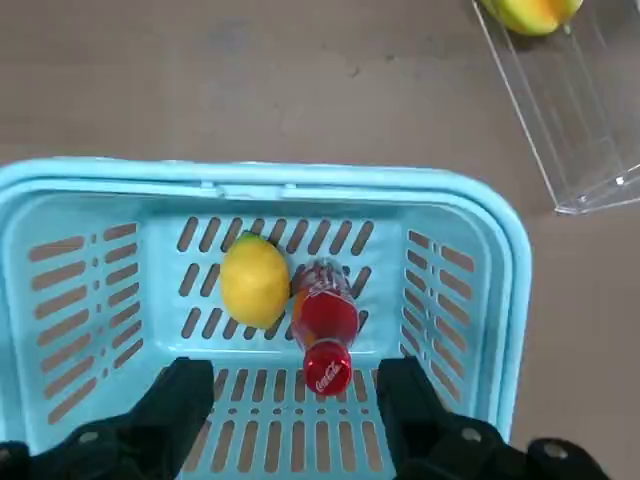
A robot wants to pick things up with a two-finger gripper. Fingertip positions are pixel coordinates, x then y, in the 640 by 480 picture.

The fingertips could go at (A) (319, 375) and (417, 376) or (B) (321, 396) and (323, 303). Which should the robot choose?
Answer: B

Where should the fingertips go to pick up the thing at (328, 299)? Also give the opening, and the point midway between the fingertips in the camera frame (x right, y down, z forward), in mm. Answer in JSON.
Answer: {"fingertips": [[275, 344], [375, 346]], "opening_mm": 64, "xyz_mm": [2, 64, 245]}

